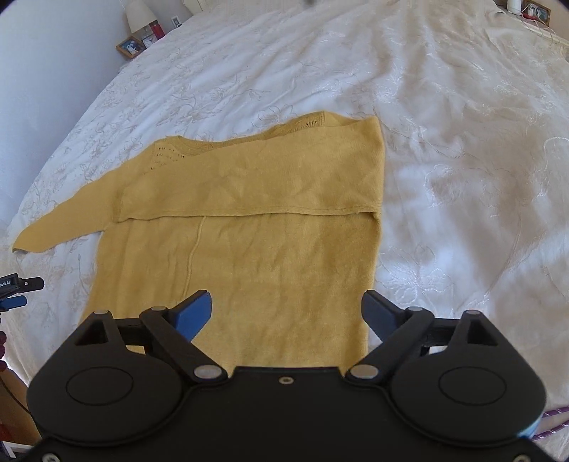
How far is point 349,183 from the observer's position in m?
0.274

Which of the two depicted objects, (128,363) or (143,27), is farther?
(143,27)

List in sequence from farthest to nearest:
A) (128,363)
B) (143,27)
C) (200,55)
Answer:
(143,27) > (200,55) > (128,363)

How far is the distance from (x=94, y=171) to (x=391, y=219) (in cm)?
58.7

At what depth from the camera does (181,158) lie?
0.383 meters

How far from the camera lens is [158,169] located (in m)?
0.380

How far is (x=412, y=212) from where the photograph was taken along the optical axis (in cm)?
24.5

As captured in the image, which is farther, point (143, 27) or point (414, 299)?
point (143, 27)

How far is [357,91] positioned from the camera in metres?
0.358

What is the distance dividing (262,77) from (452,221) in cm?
41.2

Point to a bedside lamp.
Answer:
(141, 12)

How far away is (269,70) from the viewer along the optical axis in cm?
44.9

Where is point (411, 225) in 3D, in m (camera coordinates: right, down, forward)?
(0.122, -0.006, 0.238)

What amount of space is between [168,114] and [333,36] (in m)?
0.426

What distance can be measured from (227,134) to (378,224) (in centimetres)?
27.0

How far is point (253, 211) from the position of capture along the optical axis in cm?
29.1

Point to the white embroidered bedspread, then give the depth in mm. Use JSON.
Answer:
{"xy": [444, 141], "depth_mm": 271}

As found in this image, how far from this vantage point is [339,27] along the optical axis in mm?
532

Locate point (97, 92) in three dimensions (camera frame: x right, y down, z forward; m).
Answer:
(-1.245, -0.916, 1.220)
